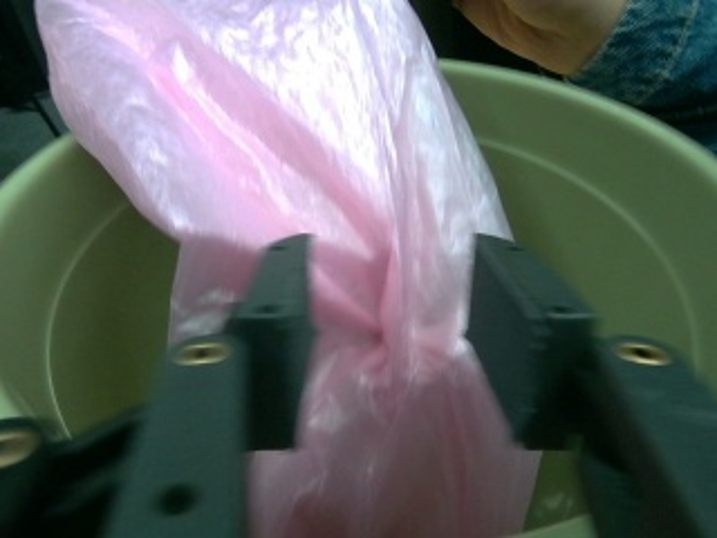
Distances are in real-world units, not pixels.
The point at 599,131 and the point at 664,191 sit about 0.037 m from each other.
The depth of the point at 646,140 is 0.168 m.
The photo places the point at 511,124 at a depth of 0.212 m.
From where the picture was taken, the point at 664,191 is about 0.161 m away.
Comparing how far the point at 648,151 and the point at 19,133 are from the camera, the nearer is the point at 648,151.
Looking through the camera, the point at 599,131 is about 0.184 m away.
